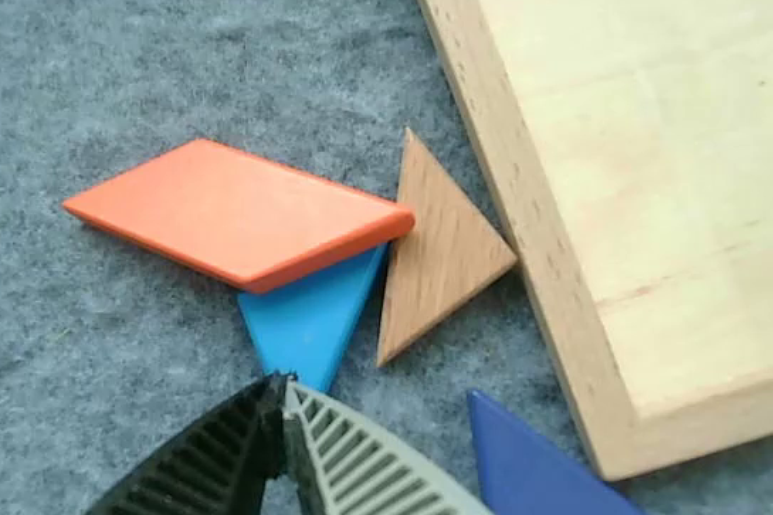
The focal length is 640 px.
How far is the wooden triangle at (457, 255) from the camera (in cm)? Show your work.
Actual size ≈ 2.2 cm
Endpoints: (393, 247), (514, 263)
Size in pixels = √((514 − 393)² + (263 − 247)²) = 122 px
Distance = focal length × actual size ÷ size in pixels = 640 × 2.2 ÷ 122 = 11.5 cm
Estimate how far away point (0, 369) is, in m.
0.14
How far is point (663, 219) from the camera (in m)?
0.12
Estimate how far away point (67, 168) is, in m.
0.14
